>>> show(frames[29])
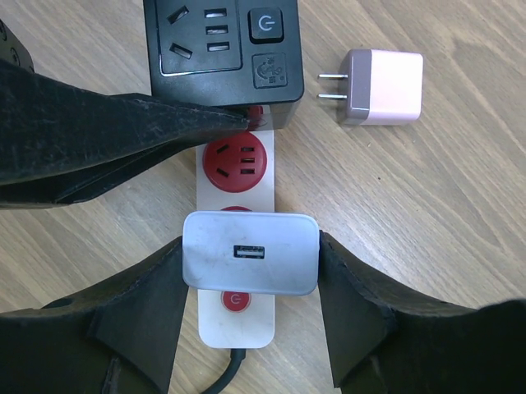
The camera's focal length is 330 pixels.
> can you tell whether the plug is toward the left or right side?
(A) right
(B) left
(A) right
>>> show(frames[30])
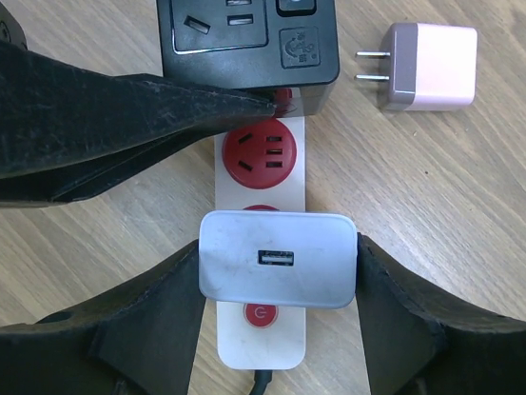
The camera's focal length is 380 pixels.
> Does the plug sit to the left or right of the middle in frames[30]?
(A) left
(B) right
(B) right
